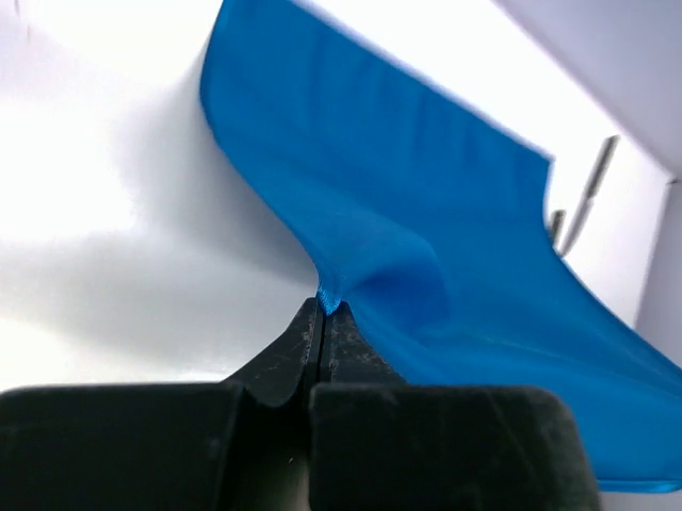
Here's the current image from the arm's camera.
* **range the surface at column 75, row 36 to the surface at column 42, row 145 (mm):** 87
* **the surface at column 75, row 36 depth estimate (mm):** 313
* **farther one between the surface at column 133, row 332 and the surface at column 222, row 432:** surface at column 133, row 332
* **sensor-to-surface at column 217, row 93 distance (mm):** 361
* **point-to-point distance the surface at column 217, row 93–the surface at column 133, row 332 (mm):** 218
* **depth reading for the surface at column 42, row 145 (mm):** 308
